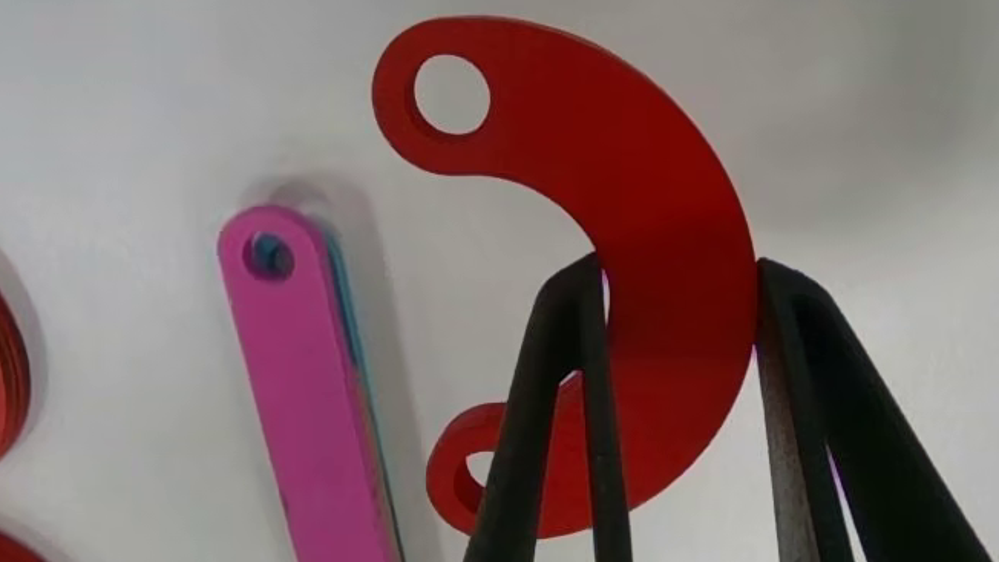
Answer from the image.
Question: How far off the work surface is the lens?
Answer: 6.9 inches.

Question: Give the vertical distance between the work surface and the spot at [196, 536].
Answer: 0.0 inches.

